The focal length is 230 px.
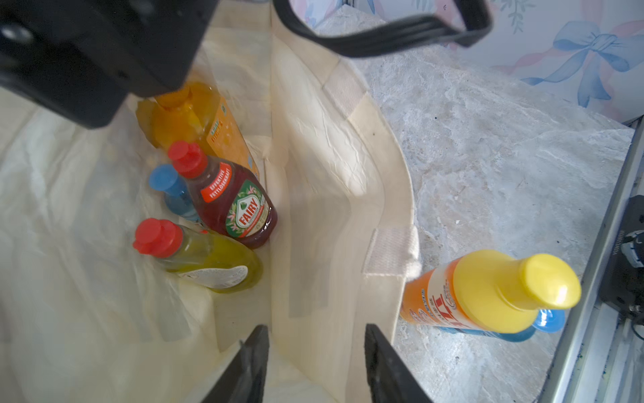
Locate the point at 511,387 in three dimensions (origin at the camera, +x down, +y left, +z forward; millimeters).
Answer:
(223, -255, 294)

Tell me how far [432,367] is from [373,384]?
11.76 inches

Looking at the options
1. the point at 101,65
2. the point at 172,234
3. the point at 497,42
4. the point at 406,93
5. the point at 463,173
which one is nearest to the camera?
the point at 101,65

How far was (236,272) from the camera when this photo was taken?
0.276 metres

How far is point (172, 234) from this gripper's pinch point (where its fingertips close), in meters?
0.155

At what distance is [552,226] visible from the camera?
367 millimetres

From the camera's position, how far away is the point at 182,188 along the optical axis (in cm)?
25.8

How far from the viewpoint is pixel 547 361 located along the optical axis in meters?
0.303

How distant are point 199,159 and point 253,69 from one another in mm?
119

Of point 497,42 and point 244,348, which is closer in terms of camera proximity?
point 244,348

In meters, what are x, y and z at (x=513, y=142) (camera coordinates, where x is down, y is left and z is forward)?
(-0.112, -0.371, 0.427)

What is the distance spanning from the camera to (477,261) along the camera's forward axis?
164 mm

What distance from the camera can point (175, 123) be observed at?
24.5 cm

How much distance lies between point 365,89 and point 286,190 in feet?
0.740

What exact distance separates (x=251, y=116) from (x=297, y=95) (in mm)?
124

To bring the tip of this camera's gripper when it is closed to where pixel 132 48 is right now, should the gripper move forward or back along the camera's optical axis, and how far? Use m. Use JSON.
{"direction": "back", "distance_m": 0.042}

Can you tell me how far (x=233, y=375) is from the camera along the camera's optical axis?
0.220 ft

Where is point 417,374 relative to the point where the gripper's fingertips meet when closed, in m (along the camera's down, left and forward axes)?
(0.163, -0.135, 0.208)

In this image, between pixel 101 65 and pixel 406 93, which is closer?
pixel 101 65

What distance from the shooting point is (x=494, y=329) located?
0.503ft

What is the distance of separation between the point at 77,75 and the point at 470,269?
0.220 m

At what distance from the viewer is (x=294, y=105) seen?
0.818ft

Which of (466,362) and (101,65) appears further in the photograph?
(466,362)

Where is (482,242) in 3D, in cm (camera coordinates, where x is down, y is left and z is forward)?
(5.6, -26.6, 36.3)

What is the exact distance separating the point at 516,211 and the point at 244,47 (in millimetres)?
464

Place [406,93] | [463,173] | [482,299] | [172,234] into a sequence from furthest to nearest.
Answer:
[406,93], [463,173], [172,234], [482,299]

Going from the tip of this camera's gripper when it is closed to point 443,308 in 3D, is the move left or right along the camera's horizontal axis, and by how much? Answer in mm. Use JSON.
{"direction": "right", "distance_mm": 107}
